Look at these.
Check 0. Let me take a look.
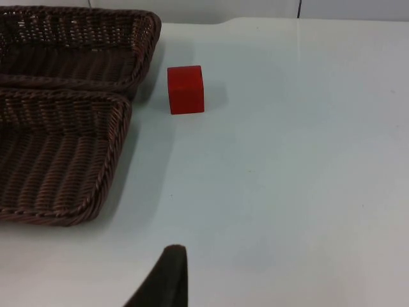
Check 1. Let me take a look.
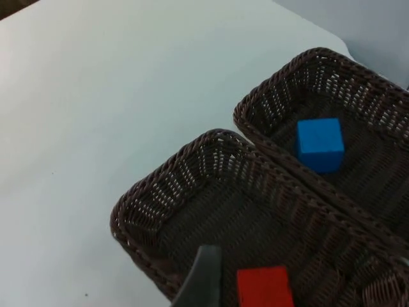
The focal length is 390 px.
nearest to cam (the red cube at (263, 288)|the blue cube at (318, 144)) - the red cube
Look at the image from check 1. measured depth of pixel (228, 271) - 44.5 centimeters
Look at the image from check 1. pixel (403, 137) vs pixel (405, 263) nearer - pixel (405, 263)
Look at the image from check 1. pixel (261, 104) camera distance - 52.3 centimeters
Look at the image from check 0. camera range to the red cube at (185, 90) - 54.0 centimeters
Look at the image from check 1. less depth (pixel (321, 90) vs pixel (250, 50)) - pixel (321, 90)
